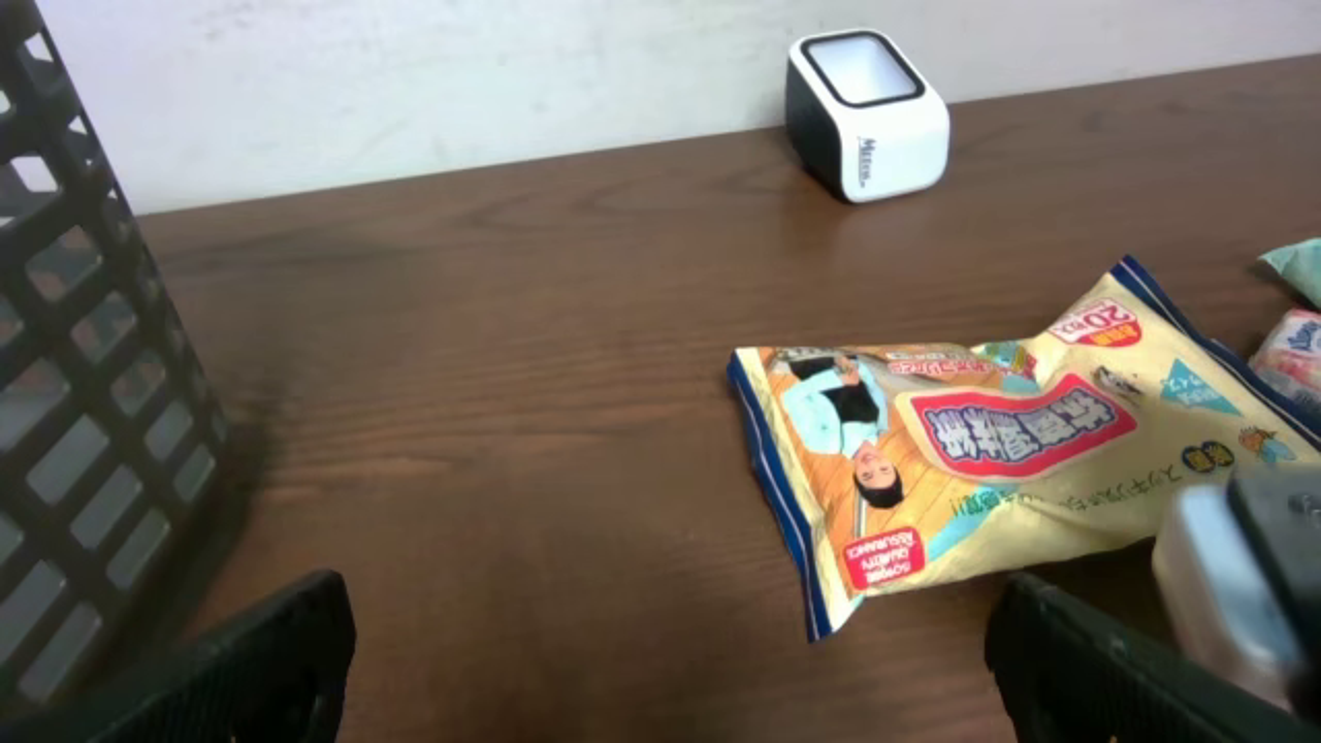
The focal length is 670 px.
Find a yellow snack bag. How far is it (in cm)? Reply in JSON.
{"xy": [960, 463], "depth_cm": 26.1}
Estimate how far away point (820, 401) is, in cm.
28.4
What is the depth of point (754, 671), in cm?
23.3
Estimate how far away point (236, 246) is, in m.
0.49
